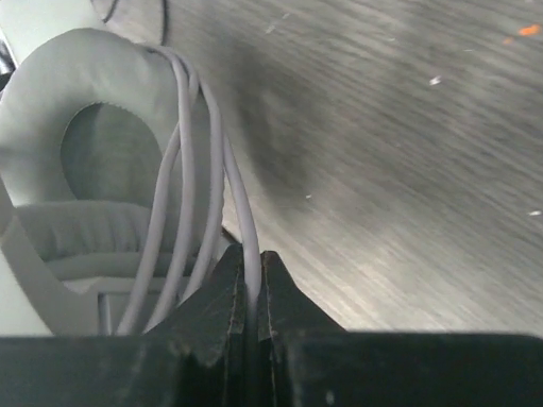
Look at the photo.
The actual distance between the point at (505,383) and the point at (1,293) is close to 7.4 centimeters.
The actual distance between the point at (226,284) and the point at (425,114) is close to 8.7 centimeters.
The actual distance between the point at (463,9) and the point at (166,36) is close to 17.1 centimeters.
